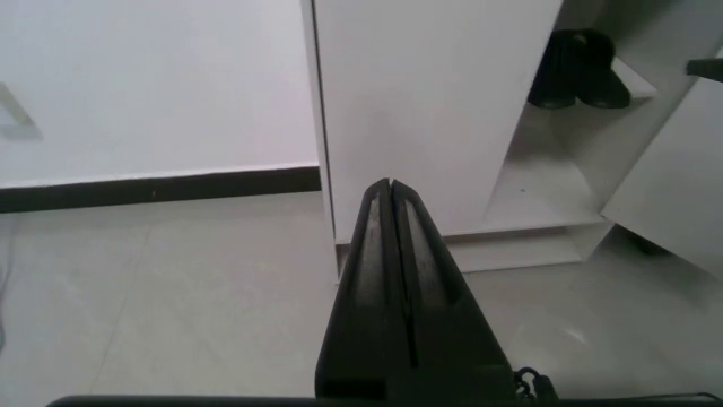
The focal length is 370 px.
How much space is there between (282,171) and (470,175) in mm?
465

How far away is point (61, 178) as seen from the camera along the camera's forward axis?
32.60 inches

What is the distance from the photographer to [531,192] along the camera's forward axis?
29.08 inches

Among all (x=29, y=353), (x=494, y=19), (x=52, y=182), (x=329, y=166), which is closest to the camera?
(x=494, y=19)

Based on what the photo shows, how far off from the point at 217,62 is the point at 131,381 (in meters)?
0.60

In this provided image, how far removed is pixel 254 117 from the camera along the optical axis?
773 mm

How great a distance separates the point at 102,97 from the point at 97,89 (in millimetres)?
16

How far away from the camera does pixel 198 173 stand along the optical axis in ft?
2.81

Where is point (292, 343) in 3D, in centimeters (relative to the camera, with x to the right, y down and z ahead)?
(-12.7, 25.7, 69.8)

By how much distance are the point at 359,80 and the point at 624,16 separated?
527mm

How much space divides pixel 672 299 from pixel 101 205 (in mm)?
1311

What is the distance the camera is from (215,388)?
64.3cm

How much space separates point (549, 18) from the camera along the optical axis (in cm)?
40.1

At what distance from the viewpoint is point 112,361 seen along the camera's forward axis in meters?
0.68

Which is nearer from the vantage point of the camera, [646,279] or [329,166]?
[329,166]

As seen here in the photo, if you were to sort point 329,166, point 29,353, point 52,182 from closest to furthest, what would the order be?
point 329,166 → point 29,353 → point 52,182

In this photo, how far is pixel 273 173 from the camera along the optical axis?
2.864ft

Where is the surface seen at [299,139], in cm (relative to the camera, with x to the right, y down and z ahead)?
(-13.2, -15.4, 82.5)

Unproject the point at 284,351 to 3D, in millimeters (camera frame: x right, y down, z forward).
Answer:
(-140, 268, 689)

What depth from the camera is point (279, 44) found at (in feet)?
2.21

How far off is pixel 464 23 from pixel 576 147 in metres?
0.52

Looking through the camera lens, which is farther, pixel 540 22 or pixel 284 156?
pixel 284 156

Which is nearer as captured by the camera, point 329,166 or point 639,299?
point 329,166
